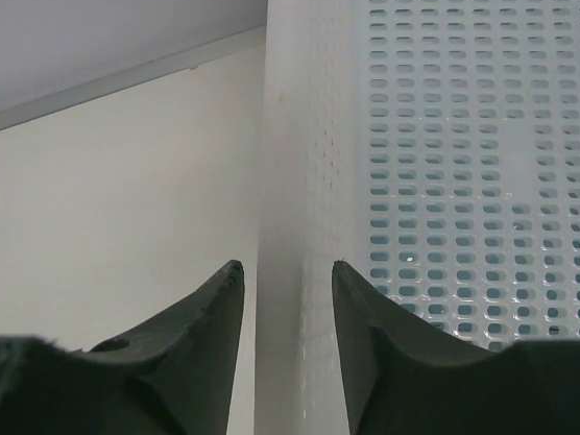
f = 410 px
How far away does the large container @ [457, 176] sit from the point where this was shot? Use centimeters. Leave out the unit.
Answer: 27.0
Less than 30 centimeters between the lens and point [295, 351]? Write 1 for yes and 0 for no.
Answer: 1
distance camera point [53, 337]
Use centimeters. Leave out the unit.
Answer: 44.6
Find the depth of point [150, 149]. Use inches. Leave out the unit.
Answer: 18.1
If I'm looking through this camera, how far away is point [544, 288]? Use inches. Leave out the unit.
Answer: 9.7
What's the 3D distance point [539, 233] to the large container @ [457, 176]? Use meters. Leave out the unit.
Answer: 0.061
